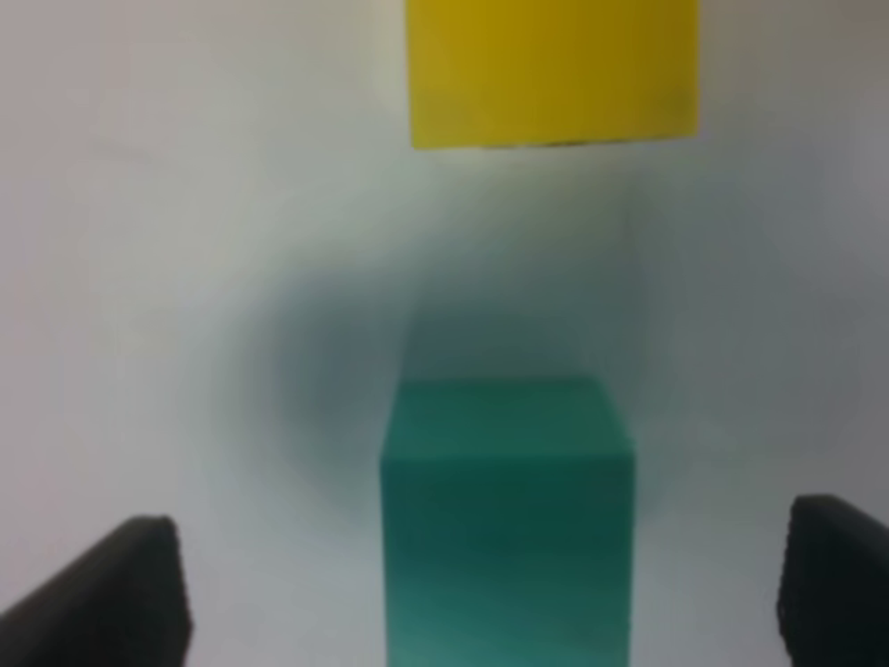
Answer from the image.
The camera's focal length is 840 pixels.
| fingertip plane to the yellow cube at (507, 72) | 2 centimetres. |
